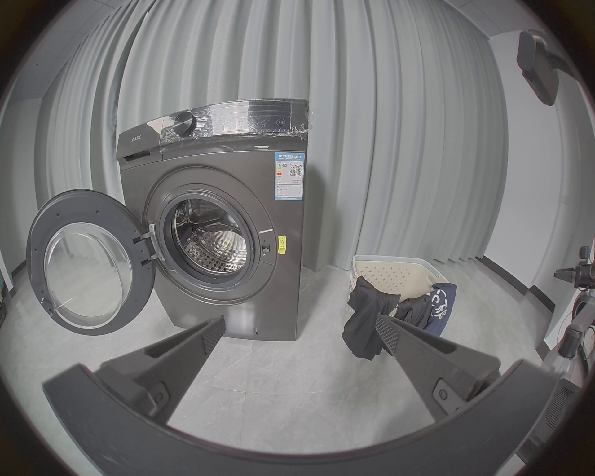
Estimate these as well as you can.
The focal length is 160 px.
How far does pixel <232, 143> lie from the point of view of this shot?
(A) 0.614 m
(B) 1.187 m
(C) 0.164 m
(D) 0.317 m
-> D
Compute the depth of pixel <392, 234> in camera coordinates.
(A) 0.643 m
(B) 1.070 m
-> B
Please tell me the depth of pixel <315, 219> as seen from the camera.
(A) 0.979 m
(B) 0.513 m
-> A
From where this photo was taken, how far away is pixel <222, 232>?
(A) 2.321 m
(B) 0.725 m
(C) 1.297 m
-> B
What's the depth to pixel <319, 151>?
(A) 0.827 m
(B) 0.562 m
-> A
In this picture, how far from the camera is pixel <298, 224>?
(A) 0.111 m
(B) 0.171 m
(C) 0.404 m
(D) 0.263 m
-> C
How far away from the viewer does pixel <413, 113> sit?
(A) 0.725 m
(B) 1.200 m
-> A
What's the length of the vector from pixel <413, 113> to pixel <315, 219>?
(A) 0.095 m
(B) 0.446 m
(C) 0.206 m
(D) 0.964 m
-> D
